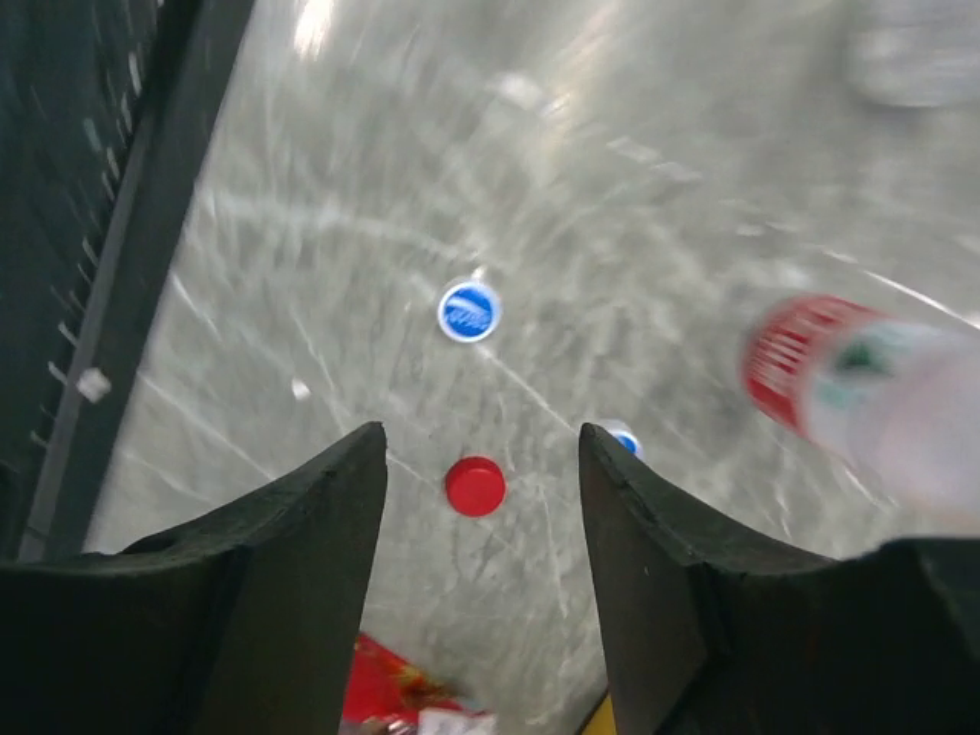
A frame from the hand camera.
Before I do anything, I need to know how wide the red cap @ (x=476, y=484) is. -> 3.3 centimeters.
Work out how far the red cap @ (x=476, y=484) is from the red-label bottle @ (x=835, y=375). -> 17.8 centimeters.
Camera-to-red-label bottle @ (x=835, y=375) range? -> 22.2 centimeters.
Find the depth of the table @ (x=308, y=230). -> 28.1 centimeters.
